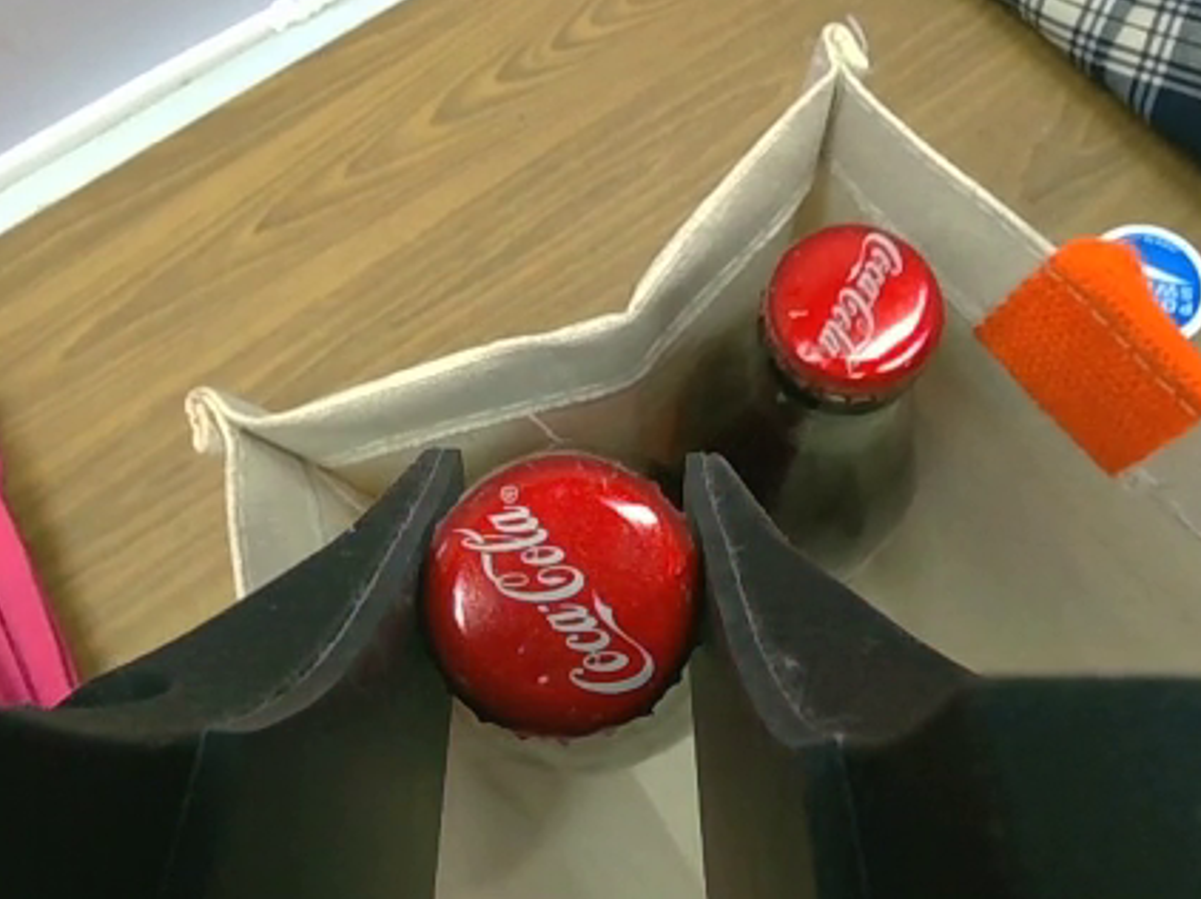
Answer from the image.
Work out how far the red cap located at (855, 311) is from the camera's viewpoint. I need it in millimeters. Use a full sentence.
Measured from the camera, the red cap located at (855, 311) is 168 mm away.
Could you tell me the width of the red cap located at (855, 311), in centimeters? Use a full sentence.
Side to side, the width of the red cap located at (855, 311) is about 2.7 cm.
